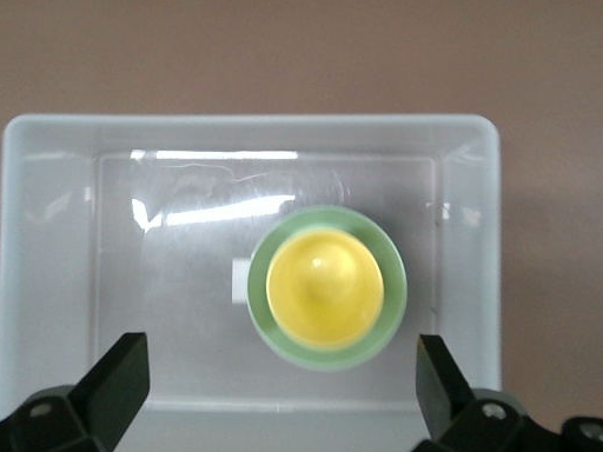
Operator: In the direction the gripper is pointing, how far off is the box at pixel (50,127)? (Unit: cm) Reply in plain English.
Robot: To be level with the box at pixel (50,127), the gripper must still advance 15.3 cm.
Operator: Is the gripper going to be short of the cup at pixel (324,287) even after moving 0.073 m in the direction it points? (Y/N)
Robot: Y
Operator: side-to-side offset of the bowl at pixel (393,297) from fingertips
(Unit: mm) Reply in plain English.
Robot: Centering the tool tip on the bowl at pixel (393,297) calls for a sideways translation of 71 mm to the right.
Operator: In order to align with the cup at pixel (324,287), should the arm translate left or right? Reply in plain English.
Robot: To bring the tool in line with the cup at pixel (324,287), nudge it right.
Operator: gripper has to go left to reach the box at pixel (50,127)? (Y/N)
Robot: Y
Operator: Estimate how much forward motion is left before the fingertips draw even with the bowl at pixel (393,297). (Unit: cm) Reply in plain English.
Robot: Only counting the approach direction, the bowl at pixel (393,297) is forward of the fingertip plane by 16.8 cm.
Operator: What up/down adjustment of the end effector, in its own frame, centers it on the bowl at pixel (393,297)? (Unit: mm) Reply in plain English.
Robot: The up/down move of the end effector in its own frame that lines it up with the bowl at pixel (393,297) is 31 mm down.
